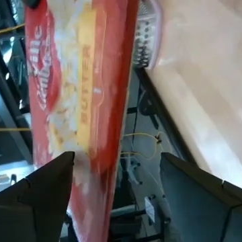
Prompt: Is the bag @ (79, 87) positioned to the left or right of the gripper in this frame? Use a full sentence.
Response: In the photo, the bag @ (79, 87) is found to the left of the gripper.

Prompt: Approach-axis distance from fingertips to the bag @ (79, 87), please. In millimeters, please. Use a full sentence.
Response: Moving straight along its axis, the tool tip reaches the level of the bag @ (79, 87) after 8 millimeters.

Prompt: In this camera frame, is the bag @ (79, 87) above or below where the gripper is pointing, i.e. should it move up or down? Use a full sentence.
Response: To line up on the bag @ (79, 87), the camera view shows the gripper should go up.

